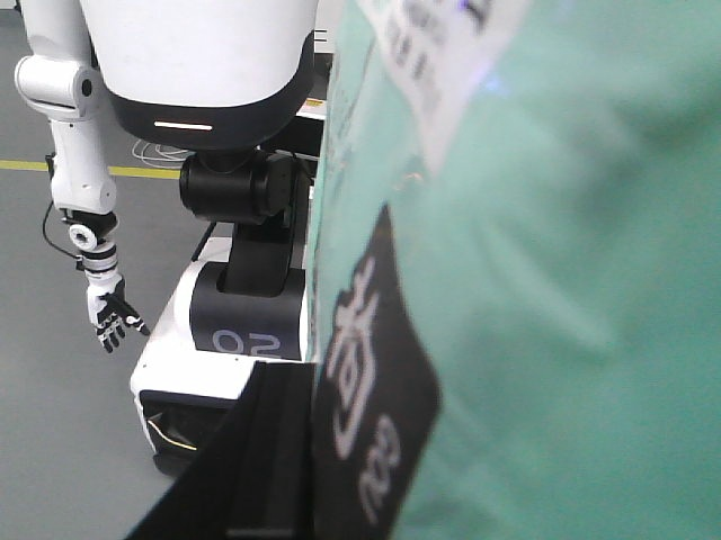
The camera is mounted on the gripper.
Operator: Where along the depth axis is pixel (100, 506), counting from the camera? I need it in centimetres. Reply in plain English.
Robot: The camera is 115.5cm from pixel (100, 506).
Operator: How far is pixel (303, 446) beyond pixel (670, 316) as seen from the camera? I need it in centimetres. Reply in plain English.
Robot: It's 2.9cm farther away.
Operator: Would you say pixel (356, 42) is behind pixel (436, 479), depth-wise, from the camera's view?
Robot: Yep
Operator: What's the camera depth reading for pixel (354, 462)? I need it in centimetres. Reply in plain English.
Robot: Its depth is about 7.6cm.
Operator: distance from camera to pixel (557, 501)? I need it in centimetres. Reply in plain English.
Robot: Depth: 6.3cm.
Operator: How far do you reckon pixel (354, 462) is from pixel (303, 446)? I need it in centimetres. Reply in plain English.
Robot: Around 1.3cm, point to point.
